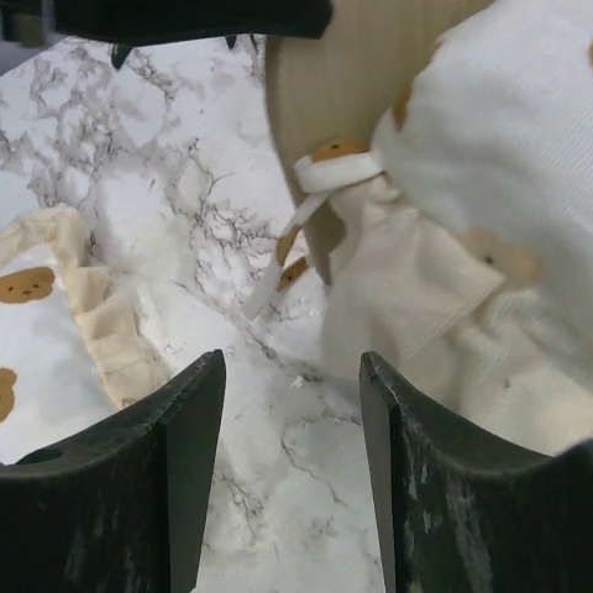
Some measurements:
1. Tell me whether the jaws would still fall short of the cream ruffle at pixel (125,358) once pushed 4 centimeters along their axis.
Yes.
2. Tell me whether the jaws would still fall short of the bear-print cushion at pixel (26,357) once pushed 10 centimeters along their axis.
No.
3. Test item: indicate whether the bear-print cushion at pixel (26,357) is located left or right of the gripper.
left
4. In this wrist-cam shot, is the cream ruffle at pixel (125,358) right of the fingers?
No.
